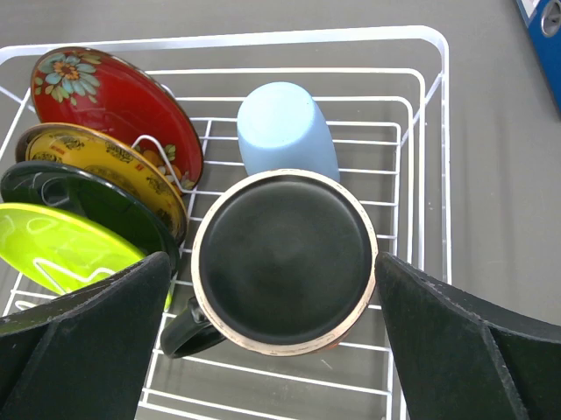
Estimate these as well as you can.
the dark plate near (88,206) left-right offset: Left 145 mm
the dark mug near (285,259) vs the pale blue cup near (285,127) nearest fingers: The dark mug
